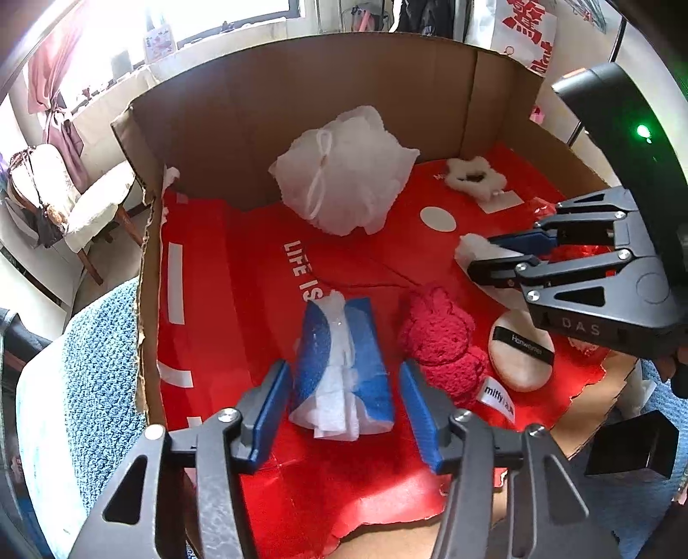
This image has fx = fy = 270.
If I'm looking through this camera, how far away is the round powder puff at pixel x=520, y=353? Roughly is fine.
0.13 meters

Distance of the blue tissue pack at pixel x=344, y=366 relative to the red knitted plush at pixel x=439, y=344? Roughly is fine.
0.05 meters

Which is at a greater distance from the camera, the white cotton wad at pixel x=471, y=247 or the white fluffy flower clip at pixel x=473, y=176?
the white fluffy flower clip

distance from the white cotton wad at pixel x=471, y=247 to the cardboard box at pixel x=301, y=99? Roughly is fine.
0.16 meters

